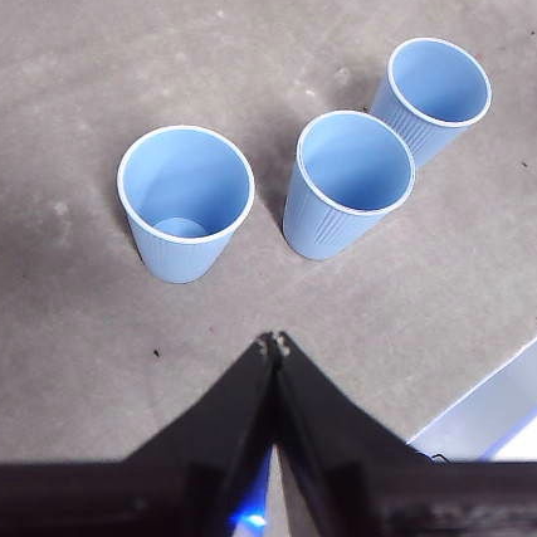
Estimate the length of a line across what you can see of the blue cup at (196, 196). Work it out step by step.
Real size ≈ 8.0 cm
Edge pixels: (130, 220), (252, 177)
Size in the image = sqrt((252 - 130)^2 + (220 - 177)^2) = 129 px
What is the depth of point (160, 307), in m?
0.427
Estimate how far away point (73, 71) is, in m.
0.500
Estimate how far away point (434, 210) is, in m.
0.516
